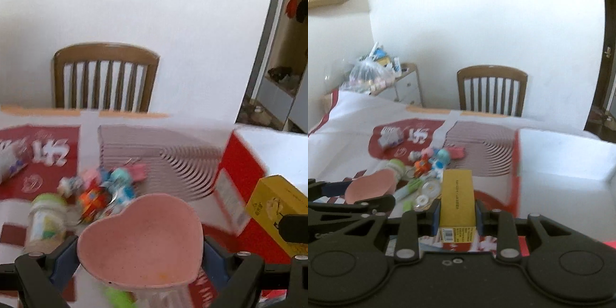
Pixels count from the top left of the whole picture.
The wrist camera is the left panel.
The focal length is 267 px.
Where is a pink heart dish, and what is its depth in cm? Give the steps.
Position in the image: (143, 242)
Opposite edges: (77, 246), (203, 238)
Size in the image = √((203 − 77)² + (246 − 238)²) = 126 px
Actual size ≈ 6.5 cm
Distance from the camera = focal length × actual size ÷ size in the image = 267 × 6.5 ÷ 126 = 13.8 cm
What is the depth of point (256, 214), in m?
0.19
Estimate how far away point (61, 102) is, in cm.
107.9
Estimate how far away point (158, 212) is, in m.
0.15
